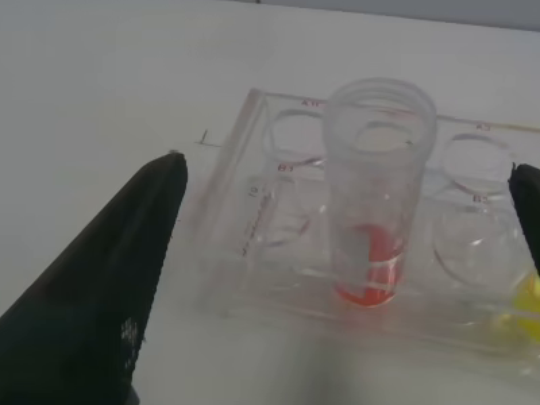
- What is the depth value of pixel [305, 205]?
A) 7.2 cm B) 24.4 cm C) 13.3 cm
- B
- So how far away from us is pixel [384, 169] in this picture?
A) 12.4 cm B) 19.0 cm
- A
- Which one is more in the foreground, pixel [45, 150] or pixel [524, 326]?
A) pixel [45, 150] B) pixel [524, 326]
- B
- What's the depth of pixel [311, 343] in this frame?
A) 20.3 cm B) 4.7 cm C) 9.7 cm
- A
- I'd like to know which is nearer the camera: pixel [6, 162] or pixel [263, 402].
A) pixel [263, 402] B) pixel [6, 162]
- A
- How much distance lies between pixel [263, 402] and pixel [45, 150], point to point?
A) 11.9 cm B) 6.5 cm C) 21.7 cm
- C
